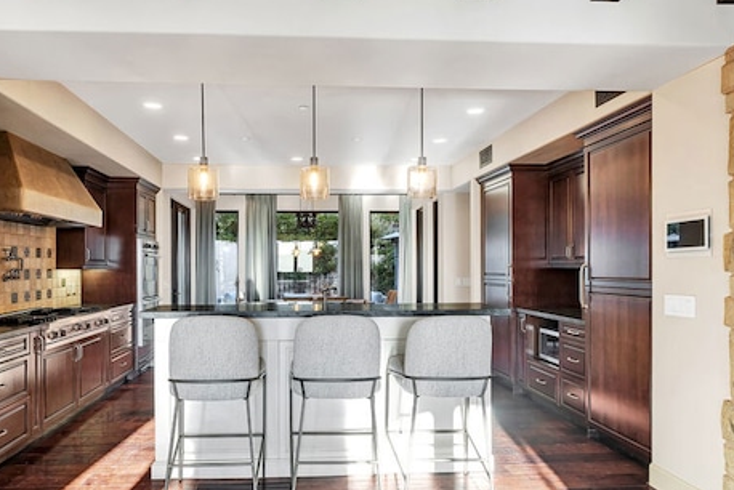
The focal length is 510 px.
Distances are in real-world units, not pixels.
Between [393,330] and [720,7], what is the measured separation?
7.90ft

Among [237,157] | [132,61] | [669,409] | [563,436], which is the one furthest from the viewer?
[237,157]

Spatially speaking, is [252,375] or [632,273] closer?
[252,375]

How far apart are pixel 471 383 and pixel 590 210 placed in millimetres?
2022

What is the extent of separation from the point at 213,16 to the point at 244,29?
0.50ft

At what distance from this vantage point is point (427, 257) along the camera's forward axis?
8.29 m

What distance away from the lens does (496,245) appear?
609cm

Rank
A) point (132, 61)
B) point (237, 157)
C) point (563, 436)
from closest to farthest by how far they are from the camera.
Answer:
1. point (132, 61)
2. point (563, 436)
3. point (237, 157)

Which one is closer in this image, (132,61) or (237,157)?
(132,61)

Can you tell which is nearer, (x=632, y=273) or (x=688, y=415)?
(x=688, y=415)

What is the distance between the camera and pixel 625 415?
3726mm

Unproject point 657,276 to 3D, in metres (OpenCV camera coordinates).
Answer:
(1.75, 0.20, 3.28)

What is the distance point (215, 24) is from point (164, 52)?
352 mm

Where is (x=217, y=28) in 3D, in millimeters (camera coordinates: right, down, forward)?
(-705, -1010, 2401)

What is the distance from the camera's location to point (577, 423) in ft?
14.5

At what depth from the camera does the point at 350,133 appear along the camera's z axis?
555 cm

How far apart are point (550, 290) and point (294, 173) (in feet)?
11.9

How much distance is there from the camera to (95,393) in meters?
4.81

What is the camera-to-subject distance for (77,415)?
14.6 feet

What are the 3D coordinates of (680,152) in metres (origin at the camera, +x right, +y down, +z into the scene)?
(1.76, -0.52, 3.11)

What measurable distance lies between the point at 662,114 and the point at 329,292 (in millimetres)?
7106

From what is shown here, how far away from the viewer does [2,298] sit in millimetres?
4288

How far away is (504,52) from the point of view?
8.81 feet
